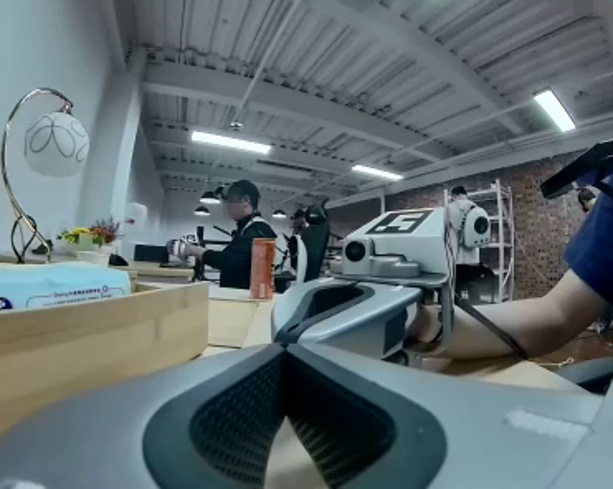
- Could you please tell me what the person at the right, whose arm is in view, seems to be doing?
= Operating a hand-held gripper
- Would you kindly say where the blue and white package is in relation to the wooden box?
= The blue and white package is in the wooden box.
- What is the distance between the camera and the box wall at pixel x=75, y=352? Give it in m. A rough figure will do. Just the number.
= 0.1
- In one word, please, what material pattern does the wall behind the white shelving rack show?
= Brick
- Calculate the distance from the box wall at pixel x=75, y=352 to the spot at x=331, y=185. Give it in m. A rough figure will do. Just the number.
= 4.9
